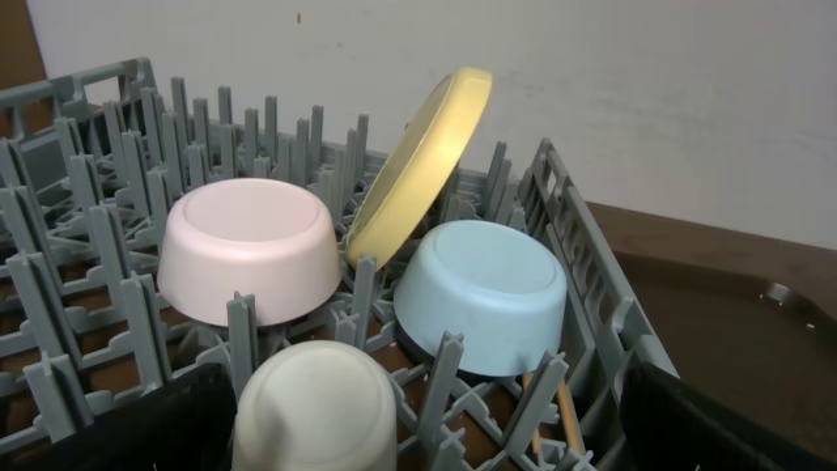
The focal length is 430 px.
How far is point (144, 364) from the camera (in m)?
0.23
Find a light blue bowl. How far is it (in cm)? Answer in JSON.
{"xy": [480, 288], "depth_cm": 24.1}
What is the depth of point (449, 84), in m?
0.30
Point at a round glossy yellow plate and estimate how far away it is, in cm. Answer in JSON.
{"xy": [416, 169], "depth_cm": 25.1}
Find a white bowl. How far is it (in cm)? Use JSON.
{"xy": [251, 241], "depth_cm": 24.2}
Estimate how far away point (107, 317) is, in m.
0.28
